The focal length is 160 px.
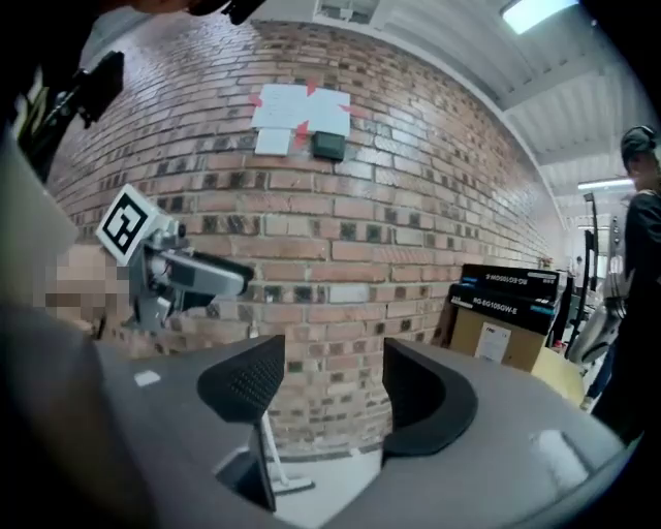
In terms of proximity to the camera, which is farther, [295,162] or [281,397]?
[281,397]

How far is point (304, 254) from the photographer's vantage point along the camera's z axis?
39.9 cm

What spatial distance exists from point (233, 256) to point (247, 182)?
7.76 inches

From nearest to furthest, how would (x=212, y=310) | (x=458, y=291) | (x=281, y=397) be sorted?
(x=212, y=310) → (x=281, y=397) → (x=458, y=291)

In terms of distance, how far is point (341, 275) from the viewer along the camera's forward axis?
0.423m

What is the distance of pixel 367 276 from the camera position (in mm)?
439

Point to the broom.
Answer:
(270, 447)

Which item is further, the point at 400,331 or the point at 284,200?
the point at 400,331

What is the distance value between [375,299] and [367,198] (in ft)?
0.962

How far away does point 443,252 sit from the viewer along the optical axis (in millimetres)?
495

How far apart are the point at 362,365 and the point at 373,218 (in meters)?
0.471

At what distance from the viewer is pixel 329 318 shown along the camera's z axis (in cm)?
42.7

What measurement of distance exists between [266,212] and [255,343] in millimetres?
366

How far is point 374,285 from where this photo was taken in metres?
0.446

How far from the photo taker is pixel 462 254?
1.705ft

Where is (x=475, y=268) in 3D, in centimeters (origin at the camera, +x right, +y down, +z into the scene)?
(54.3, 2.1, 47.1)

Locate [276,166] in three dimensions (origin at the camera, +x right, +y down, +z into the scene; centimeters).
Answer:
(-14.9, -25.4, 36.5)

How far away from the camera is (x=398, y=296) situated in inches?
18.35
